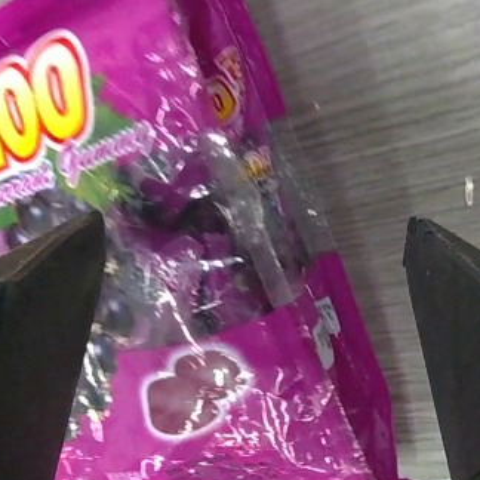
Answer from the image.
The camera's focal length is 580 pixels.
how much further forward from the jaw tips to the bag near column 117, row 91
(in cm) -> It's 3.1 centimetres.
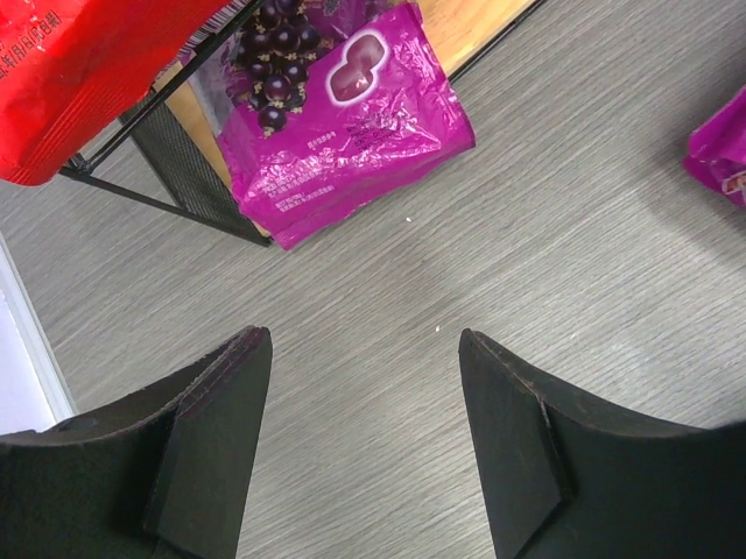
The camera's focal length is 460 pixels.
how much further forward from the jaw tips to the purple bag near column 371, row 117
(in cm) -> It's 13.5 centimetres.
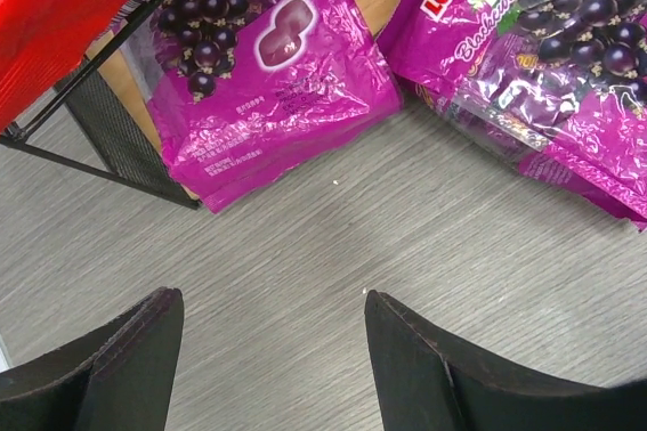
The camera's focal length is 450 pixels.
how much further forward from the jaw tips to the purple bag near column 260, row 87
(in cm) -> It's 13.1 centimetres.
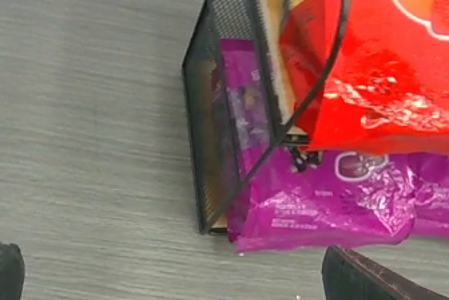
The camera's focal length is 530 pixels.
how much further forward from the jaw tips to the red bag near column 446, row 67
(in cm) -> It's 11.1 centimetres.
